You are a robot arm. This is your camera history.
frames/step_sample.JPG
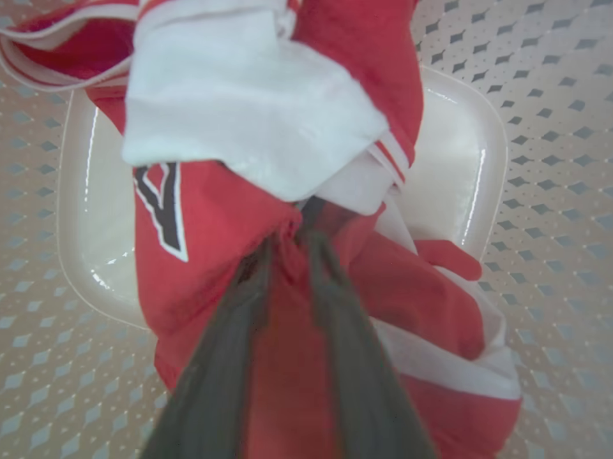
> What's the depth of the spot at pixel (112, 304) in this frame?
197 millimeters
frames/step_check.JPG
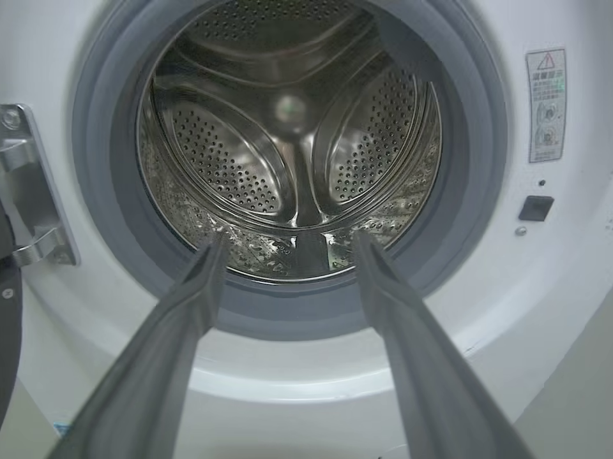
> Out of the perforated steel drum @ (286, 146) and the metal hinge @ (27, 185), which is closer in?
the metal hinge
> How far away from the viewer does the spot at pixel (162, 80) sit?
560 millimeters
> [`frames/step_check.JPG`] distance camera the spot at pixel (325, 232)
706 millimeters
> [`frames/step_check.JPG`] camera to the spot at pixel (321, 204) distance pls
714 millimeters
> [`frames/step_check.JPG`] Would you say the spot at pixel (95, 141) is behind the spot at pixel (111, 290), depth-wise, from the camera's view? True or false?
false
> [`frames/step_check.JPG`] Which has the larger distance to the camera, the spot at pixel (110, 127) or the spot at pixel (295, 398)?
the spot at pixel (295, 398)
